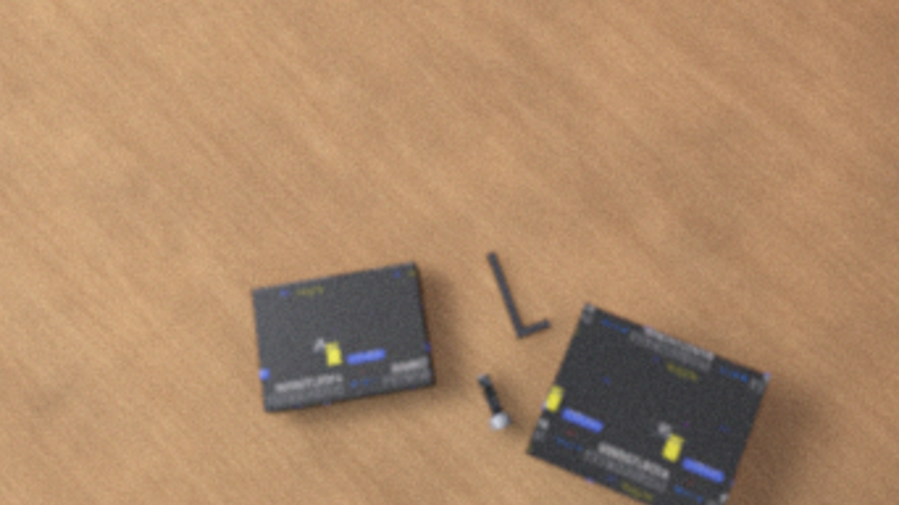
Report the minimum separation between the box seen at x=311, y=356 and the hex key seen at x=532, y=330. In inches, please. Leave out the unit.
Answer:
1.4
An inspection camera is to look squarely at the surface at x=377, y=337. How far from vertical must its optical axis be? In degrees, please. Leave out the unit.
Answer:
0
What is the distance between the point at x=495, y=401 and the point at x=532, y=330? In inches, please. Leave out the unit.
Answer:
1.6
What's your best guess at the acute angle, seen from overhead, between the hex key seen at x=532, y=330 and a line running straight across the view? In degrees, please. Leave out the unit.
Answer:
71
